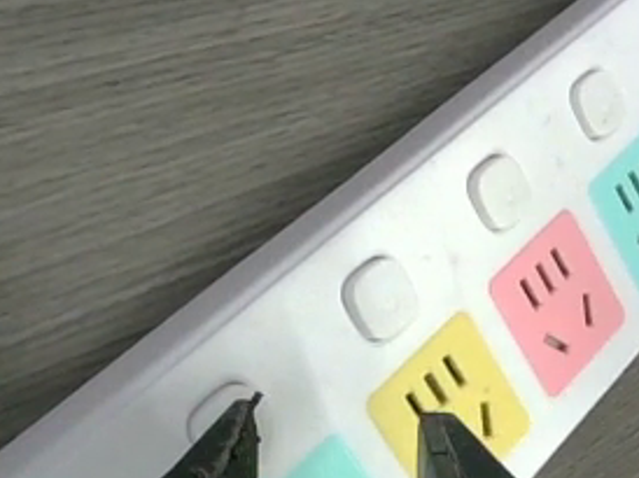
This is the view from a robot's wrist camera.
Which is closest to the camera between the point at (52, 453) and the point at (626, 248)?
the point at (52, 453)
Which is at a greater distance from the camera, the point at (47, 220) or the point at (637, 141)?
the point at (637, 141)
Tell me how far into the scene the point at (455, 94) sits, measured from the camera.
0.234 metres
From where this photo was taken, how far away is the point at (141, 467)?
0.161 metres
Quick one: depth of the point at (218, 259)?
0.205 metres
